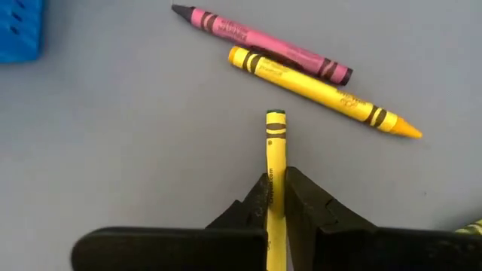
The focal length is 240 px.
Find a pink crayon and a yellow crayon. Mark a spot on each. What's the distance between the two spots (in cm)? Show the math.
Pink crayon: pixel (295, 56), depth ~ 10.8 cm
Yellow crayon: pixel (282, 75), depth ~ 10.6 cm
Gap across the image ~ 1.1 cm
Depth gap = 10.8 - 10.6 = 0.2 cm
Straight-line distance = sqrt(gap across the image**2 + depth gap**2) = sqrt(1.1**2 + 0.2**2) = 1.1 cm
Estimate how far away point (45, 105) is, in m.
0.120
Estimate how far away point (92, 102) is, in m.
0.118
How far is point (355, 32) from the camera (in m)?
0.112
